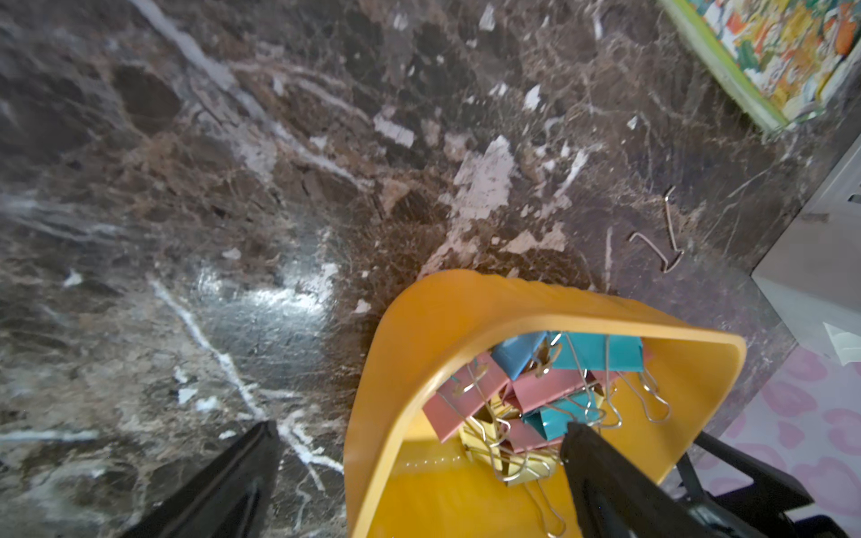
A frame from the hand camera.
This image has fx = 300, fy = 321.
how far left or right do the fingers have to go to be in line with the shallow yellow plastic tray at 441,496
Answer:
right 1.4 centimetres
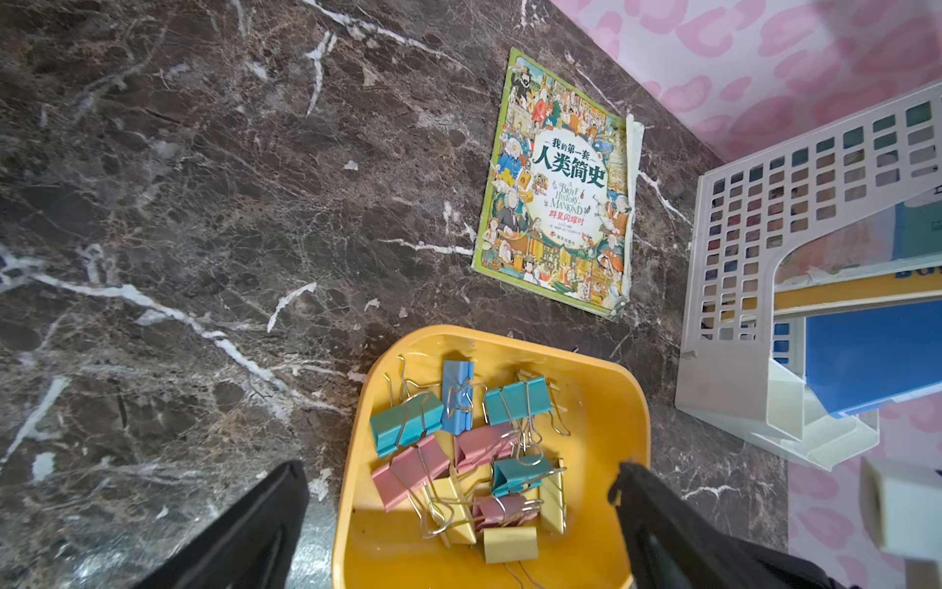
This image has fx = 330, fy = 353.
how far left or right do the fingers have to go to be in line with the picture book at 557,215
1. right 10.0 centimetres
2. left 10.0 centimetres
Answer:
1
